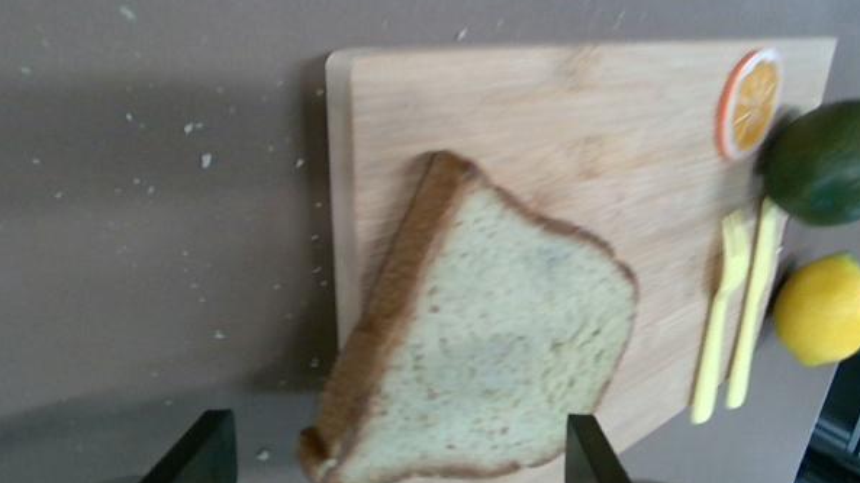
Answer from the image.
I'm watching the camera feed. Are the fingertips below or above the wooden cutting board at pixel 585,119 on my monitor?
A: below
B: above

A

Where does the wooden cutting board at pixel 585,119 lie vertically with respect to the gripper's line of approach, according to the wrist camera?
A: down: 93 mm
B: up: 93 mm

B

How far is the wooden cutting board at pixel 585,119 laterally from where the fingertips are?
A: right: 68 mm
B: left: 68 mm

A

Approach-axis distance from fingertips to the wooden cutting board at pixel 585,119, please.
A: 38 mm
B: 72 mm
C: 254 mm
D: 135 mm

B

